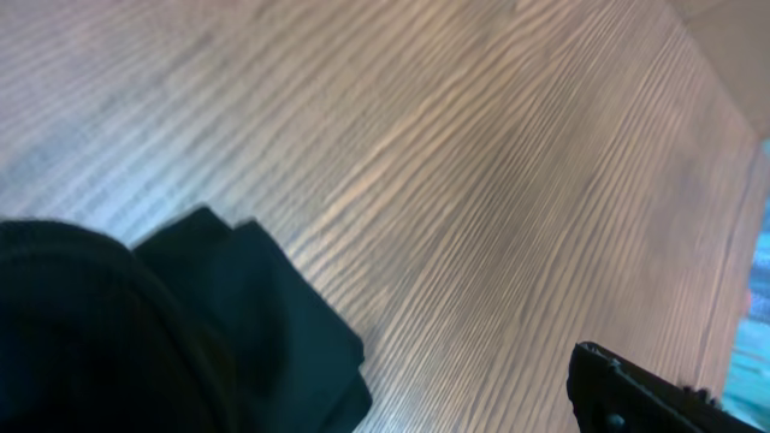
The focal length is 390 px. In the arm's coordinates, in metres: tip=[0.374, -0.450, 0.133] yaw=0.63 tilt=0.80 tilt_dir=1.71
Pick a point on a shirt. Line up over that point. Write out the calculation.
Shirt: at (259, 318)
Going straight down, the gripper lands at: (283, 331)
Error right in the image ≈ -0.012 m
Error up in the image ≈ 0.006 m
Image right, in the arm's axes = (cos(yaw), sin(yaw)) = (cos(0.63), sin(0.63)) = (0.808, 0.589)
Image up, in the arm's axes = (-sin(yaw), cos(yaw)) = (-0.589, 0.808)
Move = error right × image right + error up × image up = -0.012 × (0.808, 0.589) + 0.006 × (-0.589, 0.808) = (-0.013, -0.002) m
Goal = tip + move = (0.374, -0.450) + (-0.013, -0.002) = (0.361, -0.452) m
Length of the move = √((-0.013)² + (-0.002)²) = 0.013 m
Lined up to begin with (within 0.02 m)? 0.013 < 0.02, so yes
